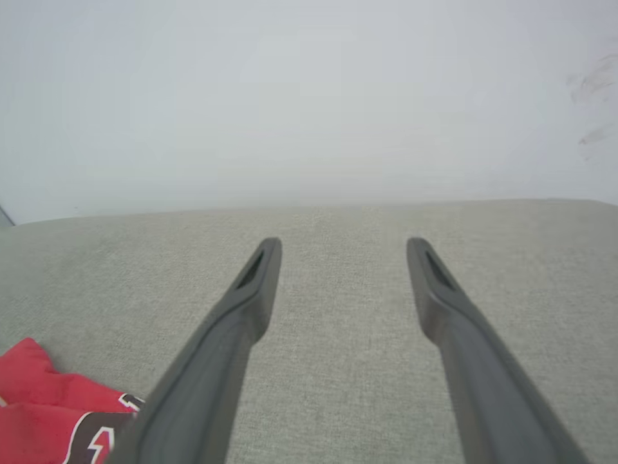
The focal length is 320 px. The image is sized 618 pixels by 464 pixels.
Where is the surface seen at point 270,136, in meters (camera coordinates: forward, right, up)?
(0.614, -0.074, 0.184)

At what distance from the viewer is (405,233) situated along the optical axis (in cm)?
35.8

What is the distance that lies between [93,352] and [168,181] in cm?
51.2

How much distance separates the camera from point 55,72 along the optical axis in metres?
0.65

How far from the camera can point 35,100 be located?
704 mm

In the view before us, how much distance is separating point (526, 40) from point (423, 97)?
0.17 metres

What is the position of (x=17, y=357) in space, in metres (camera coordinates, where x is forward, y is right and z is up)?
(0.279, -0.247, -0.107)

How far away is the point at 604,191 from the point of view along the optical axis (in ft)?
1.67

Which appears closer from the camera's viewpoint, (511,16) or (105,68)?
(511,16)

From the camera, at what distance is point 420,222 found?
374 mm

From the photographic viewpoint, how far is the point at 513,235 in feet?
1.06

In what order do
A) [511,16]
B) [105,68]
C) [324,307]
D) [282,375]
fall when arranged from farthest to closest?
[105,68]
[511,16]
[324,307]
[282,375]

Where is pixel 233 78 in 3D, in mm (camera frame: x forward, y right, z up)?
(571, -134, 274)

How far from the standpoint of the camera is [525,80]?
1.490 ft

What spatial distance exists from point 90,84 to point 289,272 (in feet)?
2.03

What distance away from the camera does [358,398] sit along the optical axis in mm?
209

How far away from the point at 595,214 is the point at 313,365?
0.38m

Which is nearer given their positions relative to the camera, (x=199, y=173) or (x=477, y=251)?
(x=477, y=251)

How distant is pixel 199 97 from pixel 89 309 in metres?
0.42

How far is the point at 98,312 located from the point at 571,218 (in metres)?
0.53

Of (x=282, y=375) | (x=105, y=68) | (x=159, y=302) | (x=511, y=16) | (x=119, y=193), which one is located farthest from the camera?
(x=119, y=193)

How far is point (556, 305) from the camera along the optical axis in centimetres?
23.8

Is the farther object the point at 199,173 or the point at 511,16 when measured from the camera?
the point at 199,173
